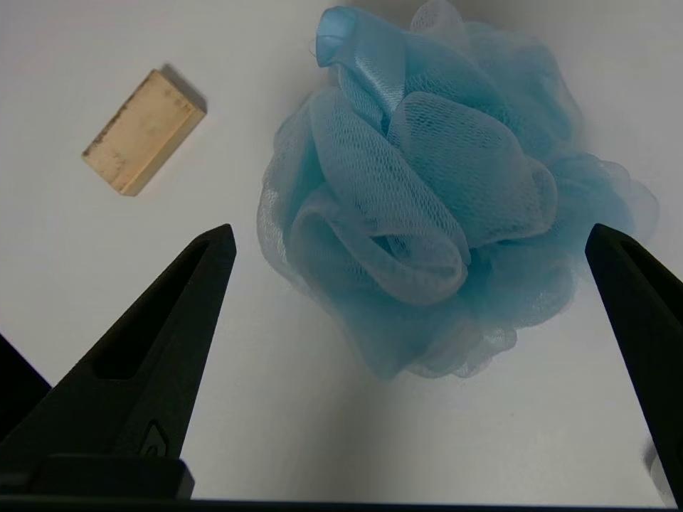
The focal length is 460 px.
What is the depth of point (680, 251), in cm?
24.8
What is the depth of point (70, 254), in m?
0.258
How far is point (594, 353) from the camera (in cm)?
25.5
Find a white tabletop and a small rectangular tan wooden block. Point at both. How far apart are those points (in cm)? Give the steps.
White tabletop: at (18, 86), depth ≈ 25.1 cm
Small rectangular tan wooden block: at (142, 131), depth ≈ 23.6 cm
Offset across the image ≈ 8.2 cm
Depth offset = 25.1 - 23.6 = 1.5 cm
Total distance = √(offset across the image² + depth offset²) = √(8.2² + 1.5²) = 8.3 cm
